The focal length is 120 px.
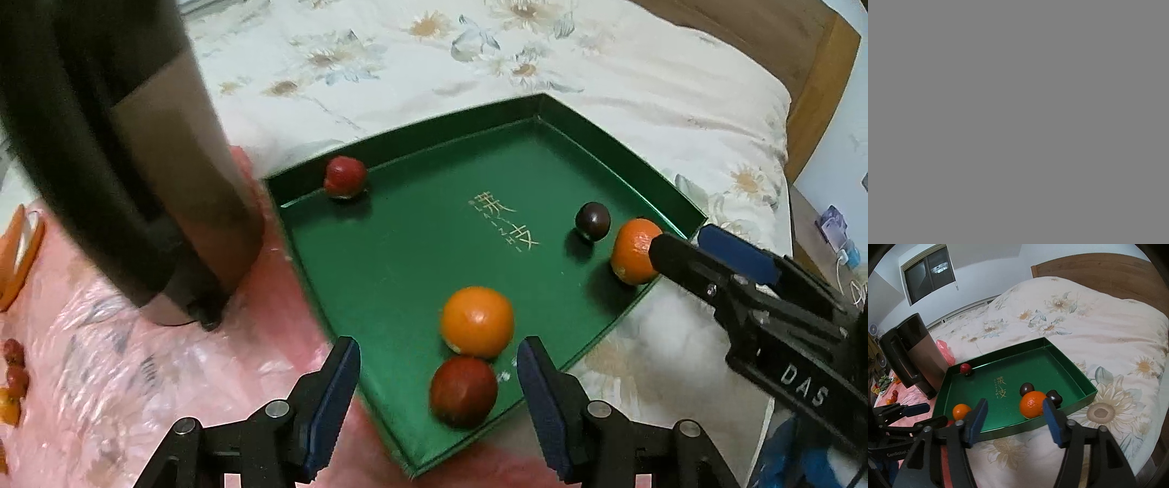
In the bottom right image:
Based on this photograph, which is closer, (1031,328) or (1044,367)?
(1044,367)

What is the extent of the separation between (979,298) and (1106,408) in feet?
6.855

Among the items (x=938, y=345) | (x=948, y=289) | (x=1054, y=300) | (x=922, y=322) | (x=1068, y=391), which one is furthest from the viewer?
(x=948, y=289)

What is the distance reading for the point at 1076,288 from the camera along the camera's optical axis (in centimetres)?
48.3

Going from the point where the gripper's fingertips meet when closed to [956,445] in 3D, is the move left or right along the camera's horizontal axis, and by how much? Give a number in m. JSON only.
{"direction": "left", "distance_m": 0.036}

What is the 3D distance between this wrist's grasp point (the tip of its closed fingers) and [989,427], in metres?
0.089

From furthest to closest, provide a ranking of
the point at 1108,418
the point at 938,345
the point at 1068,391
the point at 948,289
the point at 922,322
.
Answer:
1. the point at 948,289
2. the point at 938,345
3. the point at 922,322
4. the point at 1068,391
5. the point at 1108,418

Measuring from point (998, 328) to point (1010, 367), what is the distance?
300 mm

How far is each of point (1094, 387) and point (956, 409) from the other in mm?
232

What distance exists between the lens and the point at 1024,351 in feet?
1.077

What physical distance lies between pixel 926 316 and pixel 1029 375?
84.67 inches

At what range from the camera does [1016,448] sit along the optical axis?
14.1 centimetres

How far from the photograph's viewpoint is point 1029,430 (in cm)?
16.1

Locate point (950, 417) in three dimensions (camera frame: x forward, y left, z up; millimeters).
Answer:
(203, 137, -100)

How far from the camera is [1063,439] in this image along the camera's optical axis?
6.1 cm

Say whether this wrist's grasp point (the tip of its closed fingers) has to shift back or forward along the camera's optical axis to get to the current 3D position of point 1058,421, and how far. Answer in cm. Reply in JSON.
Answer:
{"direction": "back", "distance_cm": 5.3}

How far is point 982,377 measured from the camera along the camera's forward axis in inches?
11.07

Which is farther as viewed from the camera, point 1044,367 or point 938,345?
point 938,345

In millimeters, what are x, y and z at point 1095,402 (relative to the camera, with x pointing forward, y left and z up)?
(164, -140, -57)

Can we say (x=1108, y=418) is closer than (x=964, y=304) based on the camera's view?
Yes

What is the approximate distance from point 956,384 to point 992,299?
191.0 centimetres

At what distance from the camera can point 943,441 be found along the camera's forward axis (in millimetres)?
61

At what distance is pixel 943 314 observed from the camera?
60.43 inches

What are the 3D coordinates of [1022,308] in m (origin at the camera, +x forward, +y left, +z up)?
(0.588, -0.038, 0.352)

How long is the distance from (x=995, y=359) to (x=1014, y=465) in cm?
26.8

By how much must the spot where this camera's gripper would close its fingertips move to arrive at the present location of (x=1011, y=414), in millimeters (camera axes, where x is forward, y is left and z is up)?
(59, 8, -41)

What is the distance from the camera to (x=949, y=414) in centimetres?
21.0
